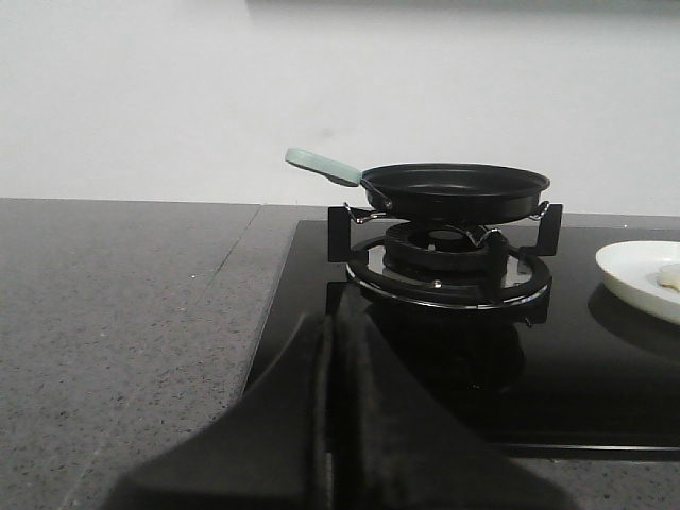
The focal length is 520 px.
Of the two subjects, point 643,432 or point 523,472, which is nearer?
point 523,472

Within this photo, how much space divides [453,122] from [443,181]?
0.22 m

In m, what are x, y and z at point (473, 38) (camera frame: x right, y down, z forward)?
(0.171, -0.249, 0.678)

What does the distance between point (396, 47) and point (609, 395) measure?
51.4 cm

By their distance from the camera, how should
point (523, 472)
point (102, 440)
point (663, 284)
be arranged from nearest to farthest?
point (523, 472)
point (102, 440)
point (663, 284)

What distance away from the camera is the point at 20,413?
0.906 feet

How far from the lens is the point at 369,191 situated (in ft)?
1.38

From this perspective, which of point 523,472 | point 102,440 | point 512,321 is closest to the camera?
point 523,472

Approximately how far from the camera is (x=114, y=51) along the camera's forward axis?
2.244ft

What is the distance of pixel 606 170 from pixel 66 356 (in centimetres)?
69.3

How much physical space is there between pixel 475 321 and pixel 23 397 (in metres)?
0.29

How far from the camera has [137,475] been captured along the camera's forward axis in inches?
2.26

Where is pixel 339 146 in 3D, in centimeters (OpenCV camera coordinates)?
(-0.2, -11.9, 72.3)

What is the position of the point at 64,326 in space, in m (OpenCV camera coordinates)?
(-0.196, 0.068, 0.373)

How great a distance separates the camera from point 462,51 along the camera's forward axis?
0.68 meters

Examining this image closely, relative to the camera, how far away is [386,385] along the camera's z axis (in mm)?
87

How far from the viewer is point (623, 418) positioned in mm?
277

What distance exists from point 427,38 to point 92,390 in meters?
0.57

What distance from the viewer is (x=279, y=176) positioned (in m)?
0.74

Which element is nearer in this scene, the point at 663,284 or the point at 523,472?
the point at 523,472

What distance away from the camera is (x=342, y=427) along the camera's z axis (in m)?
0.09

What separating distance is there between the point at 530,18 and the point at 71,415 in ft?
2.17
